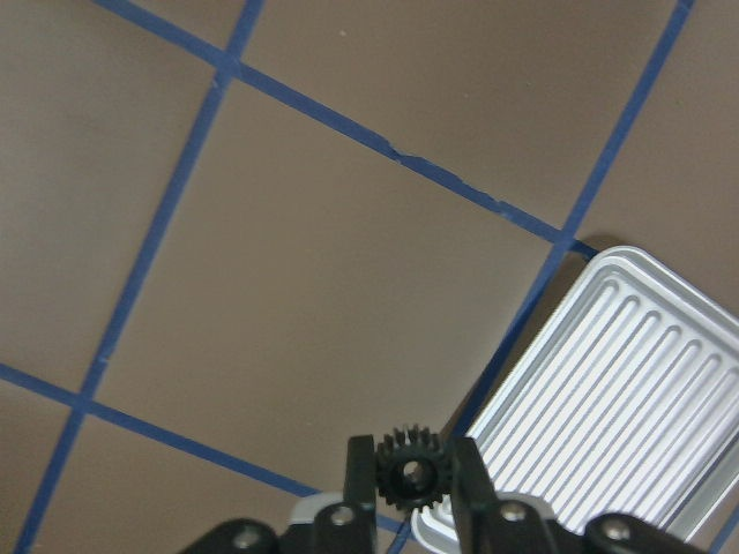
Prompt: Who's farther from the camera here, the spot at pixel (x=622, y=371) or the spot at pixel (x=410, y=483)?
Response: The spot at pixel (x=622, y=371) is farther.

Prompt: Who's farther from the camera here, the spot at pixel (x=185, y=537) or the spot at pixel (x=261, y=39)?
Response: The spot at pixel (x=185, y=537) is farther.

Prompt: Tell me the distance between the camera and the spot at pixel (x=624, y=111).
Response: I'd estimate 34.5 cm.

Prompt: So how far away from us is the spot at pixel (x=419, y=331) in this picture?
Response: About 36.5 cm.

Prompt: How much distance separates the camera from the spot at pixel (x=203, y=302)?
Response: I'd say 34.9 cm.

Prompt: Distance of the spot at pixel (x=419, y=331) relative to the spot at pixel (x=261, y=39)?
Response: Roughly 21.0 cm.

